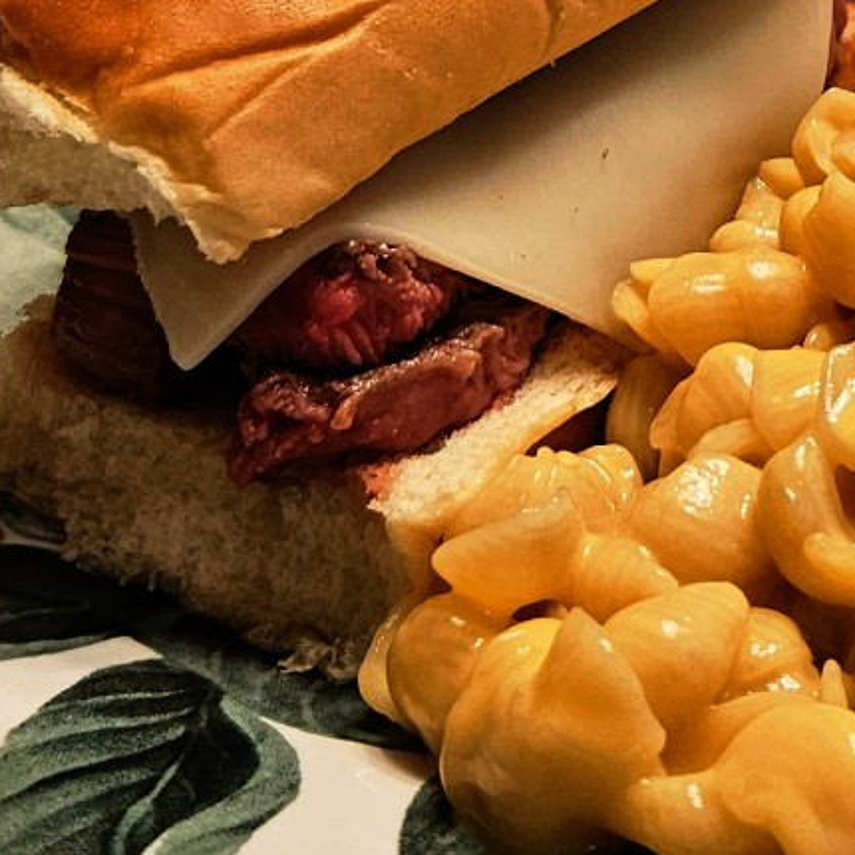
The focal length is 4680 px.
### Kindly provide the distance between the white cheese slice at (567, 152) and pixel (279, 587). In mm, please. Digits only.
64

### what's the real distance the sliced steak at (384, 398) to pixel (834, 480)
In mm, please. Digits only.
57

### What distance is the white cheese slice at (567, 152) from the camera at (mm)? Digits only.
580

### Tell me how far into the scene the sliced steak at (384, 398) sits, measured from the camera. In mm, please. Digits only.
558

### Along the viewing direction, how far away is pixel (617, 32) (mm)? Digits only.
596

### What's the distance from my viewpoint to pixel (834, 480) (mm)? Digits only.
539

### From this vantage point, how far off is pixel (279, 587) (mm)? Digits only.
555

